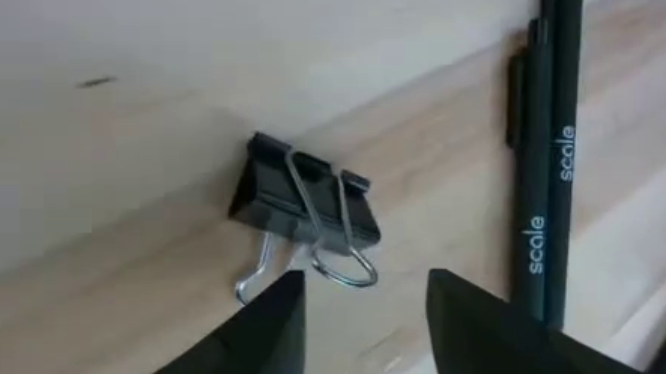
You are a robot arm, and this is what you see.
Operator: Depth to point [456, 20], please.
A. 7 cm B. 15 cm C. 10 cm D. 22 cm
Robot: B. 15 cm
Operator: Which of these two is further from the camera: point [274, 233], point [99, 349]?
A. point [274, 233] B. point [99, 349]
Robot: A. point [274, 233]
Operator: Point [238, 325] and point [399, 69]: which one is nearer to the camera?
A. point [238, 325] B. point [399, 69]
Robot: A. point [238, 325]
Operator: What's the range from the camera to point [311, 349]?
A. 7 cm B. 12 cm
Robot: B. 12 cm
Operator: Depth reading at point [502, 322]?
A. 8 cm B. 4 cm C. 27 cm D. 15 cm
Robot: A. 8 cm
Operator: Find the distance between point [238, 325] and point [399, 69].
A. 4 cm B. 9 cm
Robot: B. 9 cm
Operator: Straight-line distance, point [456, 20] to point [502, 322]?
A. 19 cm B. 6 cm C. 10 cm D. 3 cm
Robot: C. 10 cm
